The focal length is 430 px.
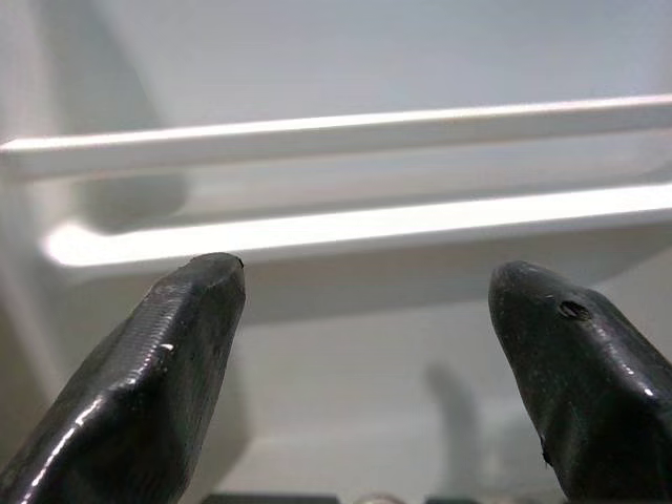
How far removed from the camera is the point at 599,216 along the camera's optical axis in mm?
177

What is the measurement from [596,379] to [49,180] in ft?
0.57

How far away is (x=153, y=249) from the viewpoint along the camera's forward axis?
0.16 meters

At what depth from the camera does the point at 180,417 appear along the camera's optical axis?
0.07 meters

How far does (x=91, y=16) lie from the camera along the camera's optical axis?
180 mm

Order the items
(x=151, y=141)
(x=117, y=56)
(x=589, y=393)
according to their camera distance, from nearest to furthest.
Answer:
(x=589, y=393)
(x=151, y=141)
(x=117, y=56)

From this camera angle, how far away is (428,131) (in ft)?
0.51

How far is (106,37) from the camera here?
18.4 cm

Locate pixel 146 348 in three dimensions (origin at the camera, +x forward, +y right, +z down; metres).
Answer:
(0.061, -0.029, 0.014)

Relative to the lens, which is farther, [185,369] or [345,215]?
[345,215]

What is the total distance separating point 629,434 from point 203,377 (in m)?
0.07

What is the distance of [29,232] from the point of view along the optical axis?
0.529 feet

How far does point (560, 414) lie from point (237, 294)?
0.07 m

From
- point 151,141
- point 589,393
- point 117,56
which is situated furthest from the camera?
point 117,56

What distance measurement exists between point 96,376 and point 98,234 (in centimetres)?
12.6

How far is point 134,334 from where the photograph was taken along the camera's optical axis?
63 mm

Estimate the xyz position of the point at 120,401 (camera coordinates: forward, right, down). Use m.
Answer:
(0.055, -0.030, 0.020)

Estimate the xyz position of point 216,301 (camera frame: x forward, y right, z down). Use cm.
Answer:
(7.9, -2.4, 0.9)

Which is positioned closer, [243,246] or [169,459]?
[169,459]

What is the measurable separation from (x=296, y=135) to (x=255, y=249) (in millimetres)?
45

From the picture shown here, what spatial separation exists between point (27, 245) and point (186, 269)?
12.2 centimetres

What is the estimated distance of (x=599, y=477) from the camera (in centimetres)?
6.3

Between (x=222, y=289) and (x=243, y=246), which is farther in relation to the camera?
(x=243, y=246)
